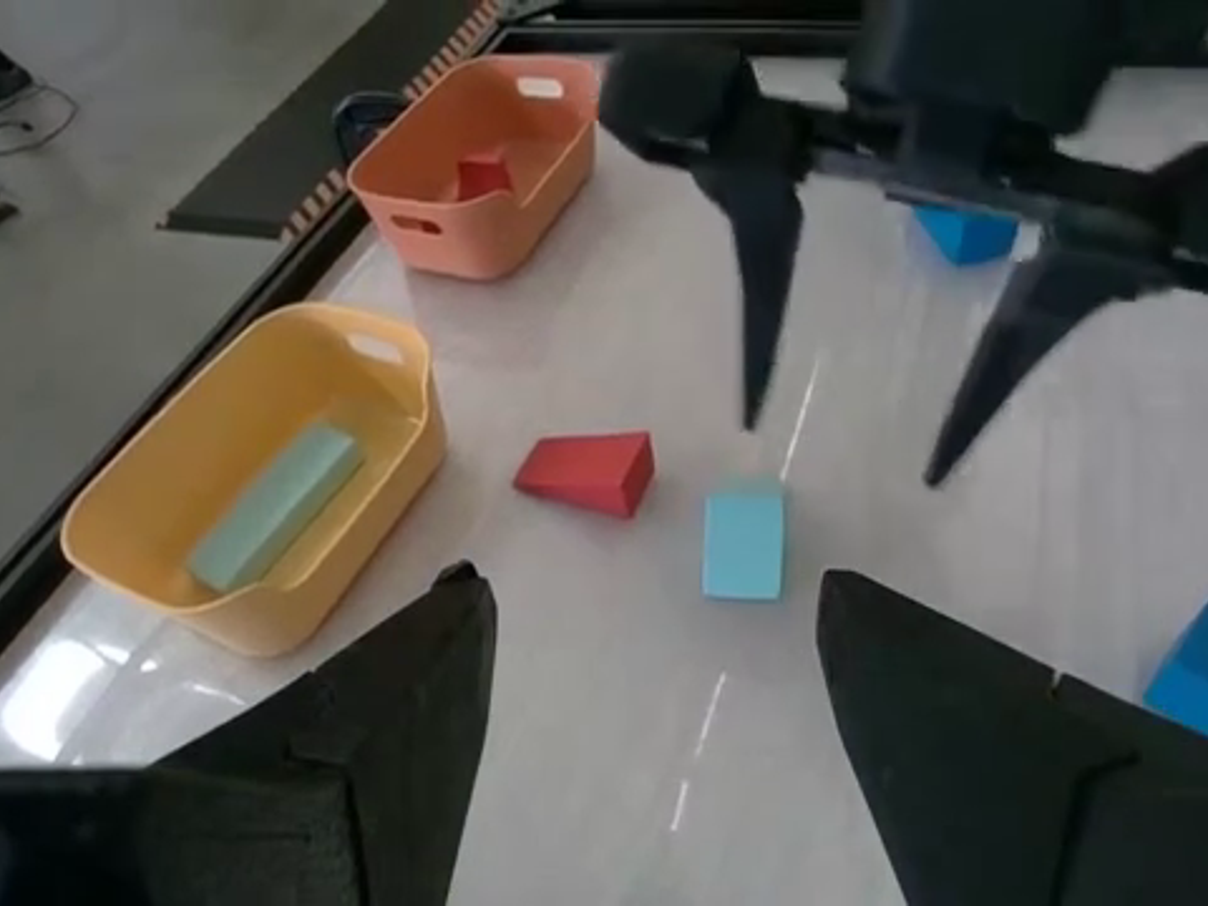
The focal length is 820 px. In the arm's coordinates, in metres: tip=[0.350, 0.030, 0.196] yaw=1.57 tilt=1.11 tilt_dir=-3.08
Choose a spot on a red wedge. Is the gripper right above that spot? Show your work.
Red wedge: at (590, 471)
Where the gripper would land: below the image
Error right in the image: about -0.030 m
Error up in the image: about 0.172 m
Image right, in the arm's axes = (cos(yaw), sin(yaw)) = (cos(1.57), sin(1.57)) = (0.001, 1.000)
Image up, in the arm's axes = (-sin(yaw), cos(yaw)) = (-1.000, 0.001)
Move = error right * image right + error up * image up = -0.030 * (0.001, 1.000) + 0.172 * (-1.000, 0.001) = (-0.172, -0.030) m
Target = tip + move = (0.350, 0.030) + (-0.172, -0.030) = (0.178, 0.000) m
Length of the move = sqrt((-0.172)^2 + (-0.030)^2) = 0.175 m
Lined up (within 0.02 m)? 0.175 >= 0.02, so no
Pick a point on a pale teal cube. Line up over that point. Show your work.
Pale teal cube: at (743, 544)
Where the gripper would land: below the image
Error right in the image: about 0.029 m
Error up in the image: about 0.129 m
Image right, in the arm's axes = (cos(yaw), sin(yaw)) = (cos(1.57), sin(1.57)) = (0.001, 1.000)
Image up, in the arm's axes = (-sin(yaw), cos(yaw)) = (-1.000, 0.001)
Move = error right * image right + error up * image up = 0.029 * (0.001, 1.000) + 0.129 * (-1.000, 0.001) = (-0.129, 0.029) m
Target = tip + move = (0.350, 0.030) + (-0.129, 0.029) = (0.221, 0.059) m
Length of the move = sqrt((-0.129)^2 + 0.029^2) = 0.132 m
Lined up to begin with (within 0.02 m)? 0.132 >= 0.02, so no
